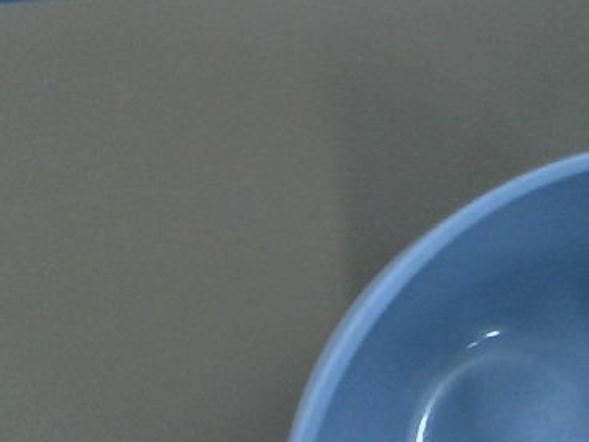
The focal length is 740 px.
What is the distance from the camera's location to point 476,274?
18.7 cm

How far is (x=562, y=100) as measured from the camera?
0.693 feet

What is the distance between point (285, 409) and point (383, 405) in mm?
27

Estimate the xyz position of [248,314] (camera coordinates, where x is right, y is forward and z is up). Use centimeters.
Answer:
(-1.2, 20.2, -2.5)

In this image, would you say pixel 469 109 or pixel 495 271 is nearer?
pixel 495 271

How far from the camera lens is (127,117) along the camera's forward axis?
19.8 cm

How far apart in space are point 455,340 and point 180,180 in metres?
0.082

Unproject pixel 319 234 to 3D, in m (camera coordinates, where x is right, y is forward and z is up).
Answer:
(0.007, 0.204, -0.004)

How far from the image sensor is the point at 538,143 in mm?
211

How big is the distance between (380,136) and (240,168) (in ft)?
0.129

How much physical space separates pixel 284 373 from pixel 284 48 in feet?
0.289

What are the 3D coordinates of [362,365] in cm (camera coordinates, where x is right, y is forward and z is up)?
(1.6, 18.8, -3.5)

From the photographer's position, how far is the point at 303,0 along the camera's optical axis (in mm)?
203

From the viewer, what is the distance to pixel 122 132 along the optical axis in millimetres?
198

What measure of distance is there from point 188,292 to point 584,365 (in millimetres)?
103

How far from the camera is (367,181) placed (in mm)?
205

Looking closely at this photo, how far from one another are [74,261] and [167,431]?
2.02 inches

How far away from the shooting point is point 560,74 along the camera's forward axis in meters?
0.211

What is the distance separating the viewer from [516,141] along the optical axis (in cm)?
21.0
